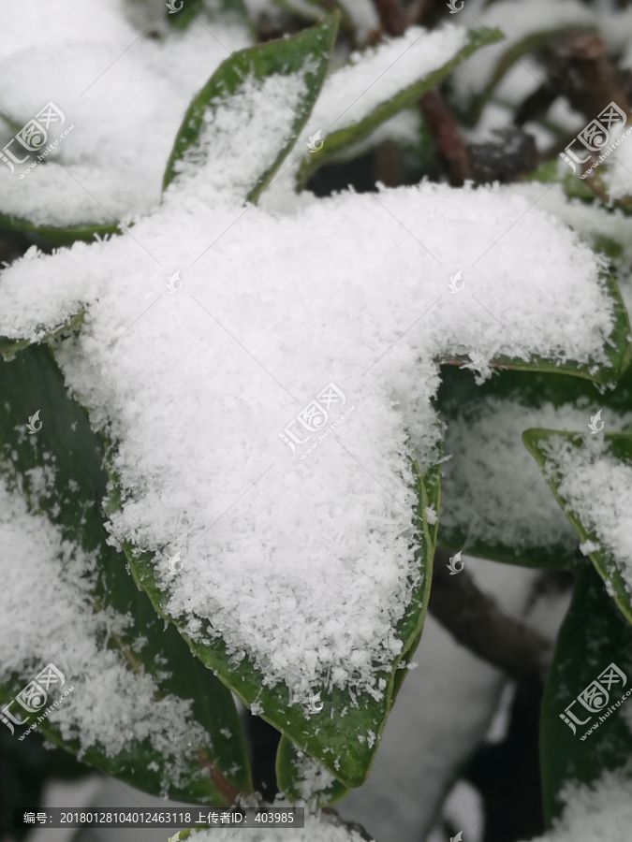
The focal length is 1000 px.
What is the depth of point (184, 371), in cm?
16.6
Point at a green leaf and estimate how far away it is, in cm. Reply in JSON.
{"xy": [335, 701], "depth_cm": 14.9}
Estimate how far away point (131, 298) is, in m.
0.174
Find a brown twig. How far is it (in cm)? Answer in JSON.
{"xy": [485, 624], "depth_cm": 23.8}
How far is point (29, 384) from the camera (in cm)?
18.6
